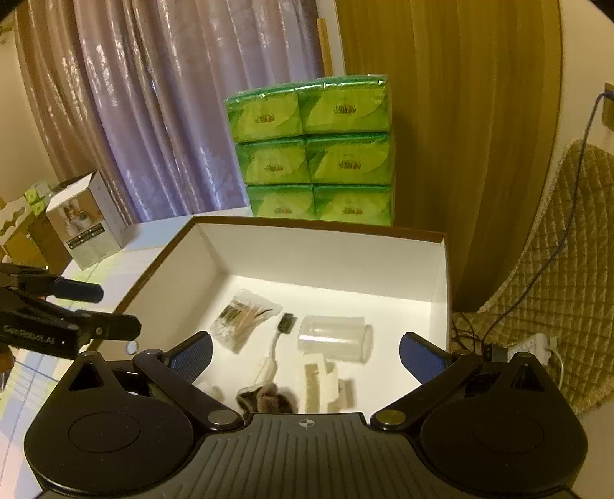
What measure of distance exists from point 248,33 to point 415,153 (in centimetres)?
102.5

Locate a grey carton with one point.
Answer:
(86, 218)

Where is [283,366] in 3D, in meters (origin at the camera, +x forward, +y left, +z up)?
(0.334, 0.028, -0.122)

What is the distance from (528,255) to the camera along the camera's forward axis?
54.0 cm

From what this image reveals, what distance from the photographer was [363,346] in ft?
1.07

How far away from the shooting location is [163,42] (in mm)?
929

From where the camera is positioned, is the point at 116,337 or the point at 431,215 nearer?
the point at 116,337

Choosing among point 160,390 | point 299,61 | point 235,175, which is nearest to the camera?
point 160,390

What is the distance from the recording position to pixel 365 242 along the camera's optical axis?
327mm

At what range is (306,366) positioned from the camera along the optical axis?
0.30 meters

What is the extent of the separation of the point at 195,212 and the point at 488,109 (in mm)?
1482

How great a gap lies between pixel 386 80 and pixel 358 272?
0.911ft

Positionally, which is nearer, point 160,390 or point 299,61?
point 160,390

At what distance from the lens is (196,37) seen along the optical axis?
37.75 inches

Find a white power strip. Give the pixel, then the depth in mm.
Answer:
(537, 346), 435 mm

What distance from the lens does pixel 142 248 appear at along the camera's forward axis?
579mm

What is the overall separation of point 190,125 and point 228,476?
1.53m

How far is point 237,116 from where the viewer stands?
1.401 feet

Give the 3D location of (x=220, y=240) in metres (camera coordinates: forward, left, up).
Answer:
(0.413, 0.126, 0.038)
